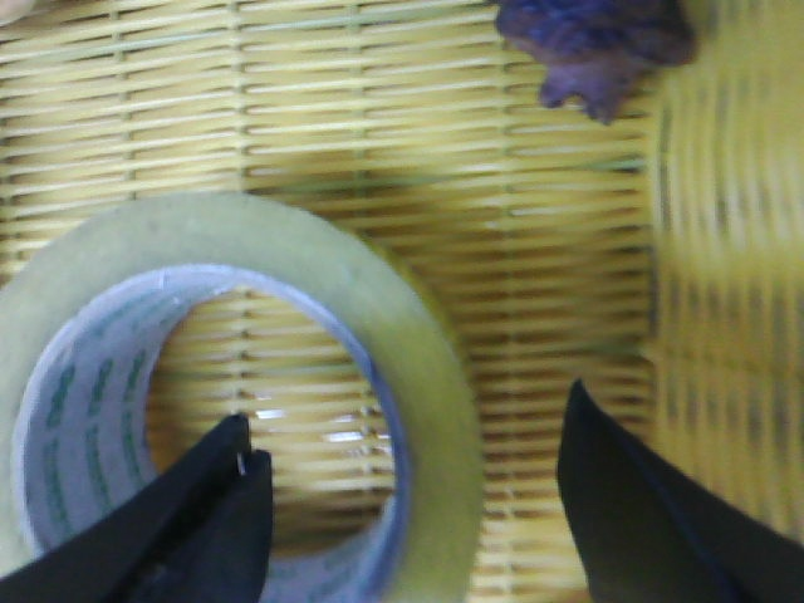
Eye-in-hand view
Which side of the gripper, left or right, faces away from the tape at <91, 310> in the camera image?

right

Are both of these false from the camera's view: 'the tape at <91, 310> is left of the gripper' and 'the gripper is right of the tape at <91, 310>'?

no

